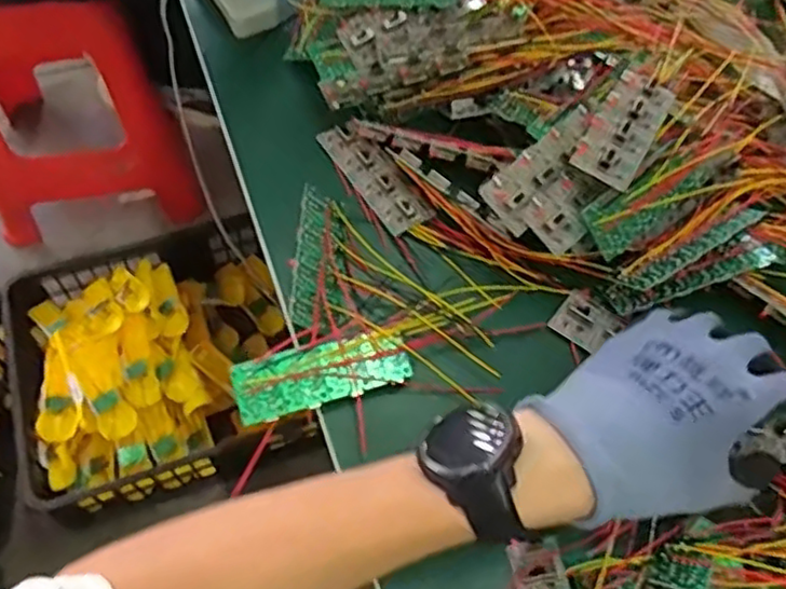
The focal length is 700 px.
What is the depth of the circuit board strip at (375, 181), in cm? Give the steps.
Opposite edges: (335, 126), (415, 225)
True size ≈ 8.9 cm
Size in pixels = √((415 - 335)² + (225 - 126)²) = 127 px
Depth = focal length · true size / size in pixels = 700 · 8.9 / 127 = 49.1 cm
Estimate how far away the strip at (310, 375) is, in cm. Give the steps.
Opposite edges: (235, 402), (405, 352)
True size ≈ 10.3 cm
Size in pixels = √((405 - 235)² + (402 - 352)²) = 177 px
Depth = focal length · true size / size in pixels = 700 · 10.3 / 177 = 40.7 cm
